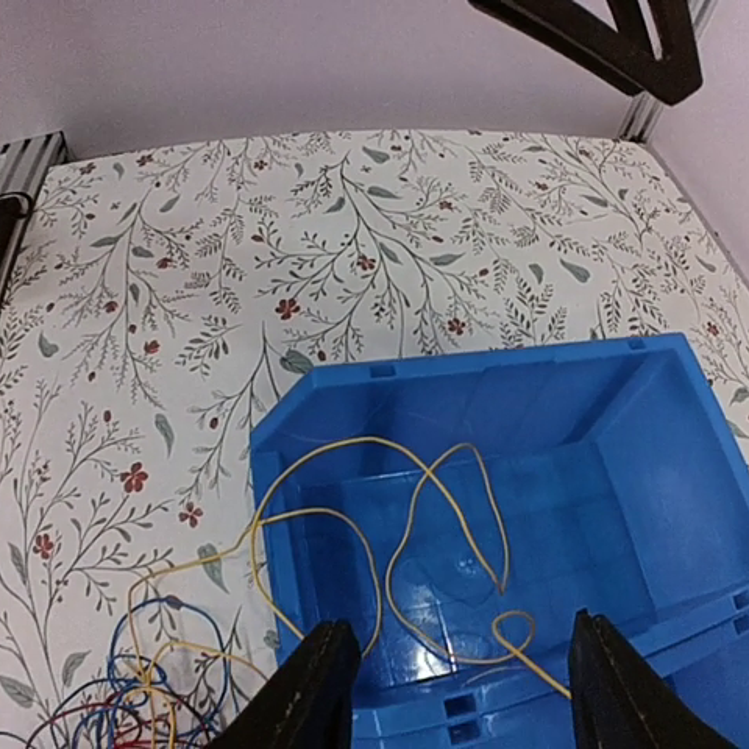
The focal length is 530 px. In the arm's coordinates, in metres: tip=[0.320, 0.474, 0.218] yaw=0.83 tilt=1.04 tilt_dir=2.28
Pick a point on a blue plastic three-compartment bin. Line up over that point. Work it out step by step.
Blue plastic three-compartment bin: pixel (635, 518)
Spot straight below the gripper: (384, 670)
Offset right in the image ~ 0.156 m
Offset up in the image ~ 0.090 m
Image right, in the arm's axes = (cos(yaw), sin(yaw)) = (cos(0.83), sin(0.83)) = (0.675, 0.738)
Image up, in the arm's axes = (-sin(yaw), cos(yaw)) = (-0.738, 0.675)
Move = offset right * image right + offset up * image up = 0.156 * (0.675, 0.738) + 0.090 * (-0.738, 0.675) = (0.039, 0.176) m
Target = tip + move = (0.320, 0.474) + (0.039, 0.176) = (0.359, 0.650) m
Distance to move = sqrt(0.039**2 + 0.176**2) = 0.180 m
Already lined up (within 0.02 m)? 0.180 >= 0.02, so no
